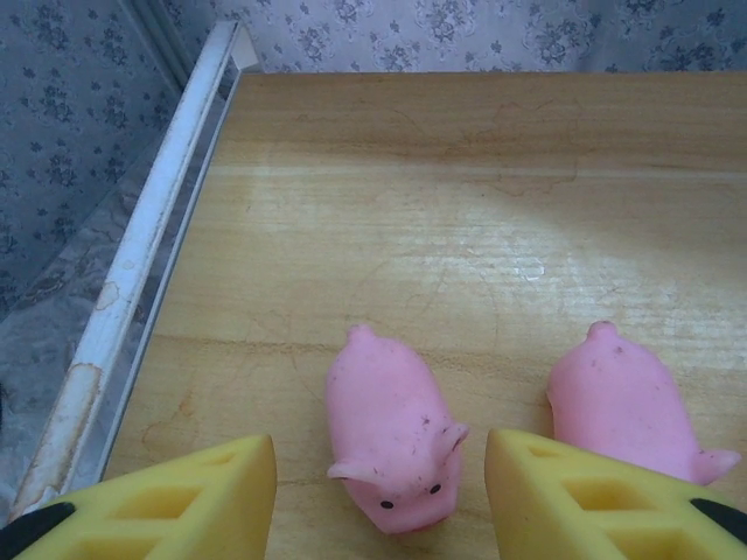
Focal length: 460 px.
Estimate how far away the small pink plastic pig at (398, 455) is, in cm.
10.8
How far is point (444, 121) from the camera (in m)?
0.18
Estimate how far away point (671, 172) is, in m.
0.16
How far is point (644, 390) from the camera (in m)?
0.10
